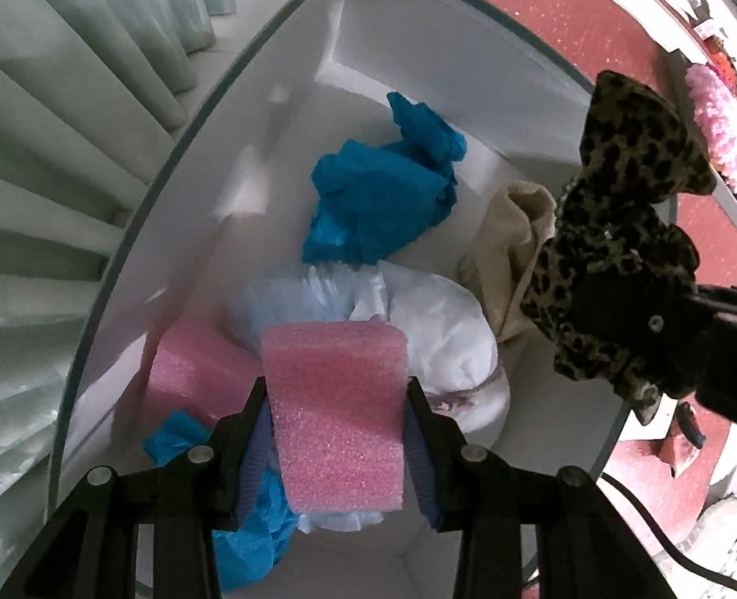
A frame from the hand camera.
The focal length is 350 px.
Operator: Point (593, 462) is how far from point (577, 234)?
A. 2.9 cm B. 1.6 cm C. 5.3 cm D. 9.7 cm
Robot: D.
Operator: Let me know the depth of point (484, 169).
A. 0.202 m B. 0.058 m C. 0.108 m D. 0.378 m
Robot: A.
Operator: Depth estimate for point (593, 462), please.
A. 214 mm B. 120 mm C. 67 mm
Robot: B.
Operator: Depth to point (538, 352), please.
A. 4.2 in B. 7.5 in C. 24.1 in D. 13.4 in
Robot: B.
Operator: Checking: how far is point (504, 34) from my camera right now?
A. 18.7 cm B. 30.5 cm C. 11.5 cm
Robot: C.
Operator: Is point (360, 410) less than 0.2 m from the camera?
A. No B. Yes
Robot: B.
